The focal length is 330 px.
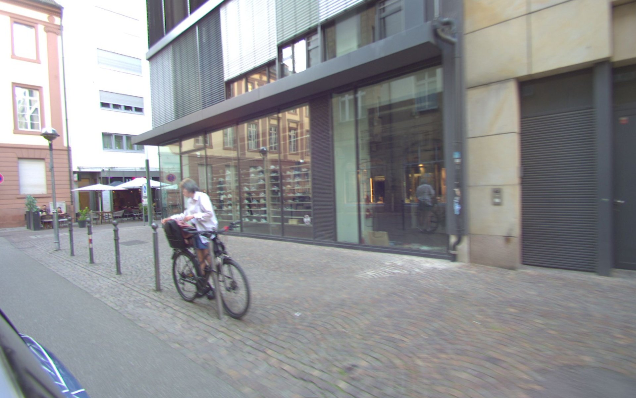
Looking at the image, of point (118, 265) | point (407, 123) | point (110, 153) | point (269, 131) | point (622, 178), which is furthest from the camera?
point (110, 153)

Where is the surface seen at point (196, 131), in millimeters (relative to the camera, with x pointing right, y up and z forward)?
(-4368, 2409, 12403)

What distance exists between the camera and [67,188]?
21.6 m

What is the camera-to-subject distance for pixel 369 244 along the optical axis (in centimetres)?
748

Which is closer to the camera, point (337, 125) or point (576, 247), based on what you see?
point (576, 247)

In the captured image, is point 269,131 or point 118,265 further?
point 269,131

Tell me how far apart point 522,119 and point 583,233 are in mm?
1988

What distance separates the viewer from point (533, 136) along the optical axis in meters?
5.52

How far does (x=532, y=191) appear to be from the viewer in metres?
5.59

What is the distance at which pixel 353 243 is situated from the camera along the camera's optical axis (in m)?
8.12

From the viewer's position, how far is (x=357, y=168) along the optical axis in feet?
25.0

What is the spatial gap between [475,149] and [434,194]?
5.67m

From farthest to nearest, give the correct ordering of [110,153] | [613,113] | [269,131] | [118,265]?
[110,153] → [269,131] → [118,265] → [613,113]

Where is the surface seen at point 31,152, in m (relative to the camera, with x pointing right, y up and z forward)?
(-17.34, 2.74, 20.35)

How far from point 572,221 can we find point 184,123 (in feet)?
36.3

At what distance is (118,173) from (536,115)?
84.1 feet

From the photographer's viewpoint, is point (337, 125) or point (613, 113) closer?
point (613, 113)

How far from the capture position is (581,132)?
5065mm

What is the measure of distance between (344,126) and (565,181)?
466cm

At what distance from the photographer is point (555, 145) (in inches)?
210

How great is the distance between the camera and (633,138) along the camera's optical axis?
4.98m

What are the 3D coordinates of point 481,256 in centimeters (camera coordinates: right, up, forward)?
(300, -100, 587)

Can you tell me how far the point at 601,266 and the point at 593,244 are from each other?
1.11 feet
